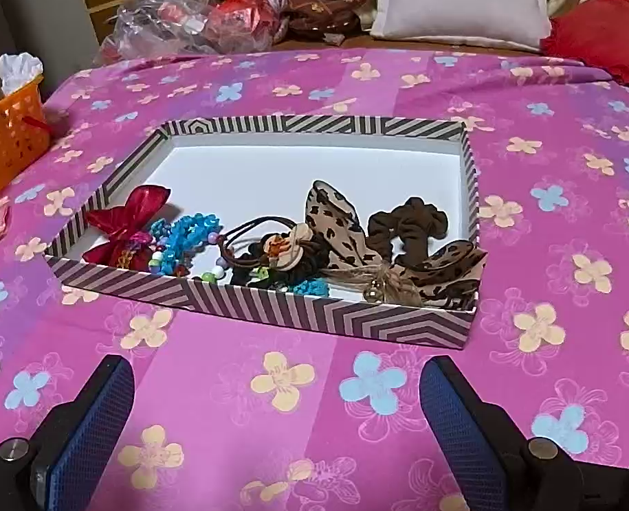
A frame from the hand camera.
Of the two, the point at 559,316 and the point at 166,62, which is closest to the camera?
the point at 559,316

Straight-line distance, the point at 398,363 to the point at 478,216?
4.4 in

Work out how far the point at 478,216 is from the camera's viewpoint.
10.6 in

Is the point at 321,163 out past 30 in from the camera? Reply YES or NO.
NO

